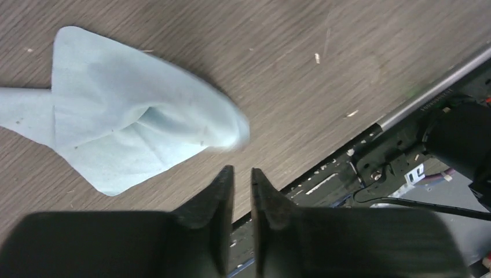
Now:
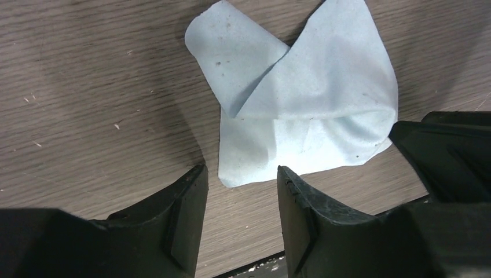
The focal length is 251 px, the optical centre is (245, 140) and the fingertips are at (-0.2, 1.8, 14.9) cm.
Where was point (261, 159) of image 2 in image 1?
[121, 168]
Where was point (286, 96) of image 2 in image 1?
[83, 121]
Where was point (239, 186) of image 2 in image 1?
[123, 192]
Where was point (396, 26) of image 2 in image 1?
[142, 27]
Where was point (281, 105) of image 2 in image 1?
[84, 130]
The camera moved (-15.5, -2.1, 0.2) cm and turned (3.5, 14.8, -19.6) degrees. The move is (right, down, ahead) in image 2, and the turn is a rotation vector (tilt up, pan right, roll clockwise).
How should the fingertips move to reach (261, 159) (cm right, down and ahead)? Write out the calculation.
In image 1: (121, 168)
Lens distortion: small
Without the rotation = (121, 168) rotated by (-3.5, -14.8, 19.6) degrees = (21, 126)
Parallax in x = 21 - 261 = -240 px
Pixels from centre = 21 - 245 = -224 px
Depth = (focal length × move right - pixels from centre × move ahead) / parallax = (251 × (-15.5) - (-224) × 0.2) / (-240) = (-3890.5 - (-44.8)) / (-240) = -3845.7 / (-240) = 16.0 cm
Right of the camera = (x - centre x) × depth / focal length = (261 - 245) × 16.0 / 251 = 1.0 cm
Down from the camera = (y - centre y) × depth / focal length = (159 - 140) × 16.0 / 251 = 1.2 cm
From the fingertips = (right, down, depth) - fingertips = (1.0, 1.2, 16.0) - (-0.2, 1.8, 14.9) = (1.2, -0.6, 1.1) cm
Between the fingers? maybe
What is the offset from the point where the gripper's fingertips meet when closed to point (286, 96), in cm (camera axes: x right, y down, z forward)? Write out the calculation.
In image 1: (83, 121)
Lens distortion: small
Without the rotation = (83, 121) rotated by (-3.5, -14.8, 19.6) degrees = (-8, 56)
Parallax in x = -8 - 286 = -294 px
Pixels from centre = -8 - 245 = -253 px
Depth = (focal length × move right - pixels from centre × move ahead) / parallax = (251 × (-15.5) - (-253) × 0.2) / (-294) = (-3890.5 - (-50.6)) / (-294) = -3839.9 / (-294) = 13.1 cm
Right of the camera = (x - centre x) × depth / focal length = (286 - 245) × 13.1 / 251 = 2.1 cm
Down from the camera = (y - centre y) × depth / focal length = (96 - 140) × 13.1 / 251 = -2.3 cm
From the fingertips = (right, down, depth) - fingertips = (2.1, -2.3, 13.1) - (-0.2, 1.8, 14.9) = (2.3, -4.1, -1.8) cm
Between the fingers? no
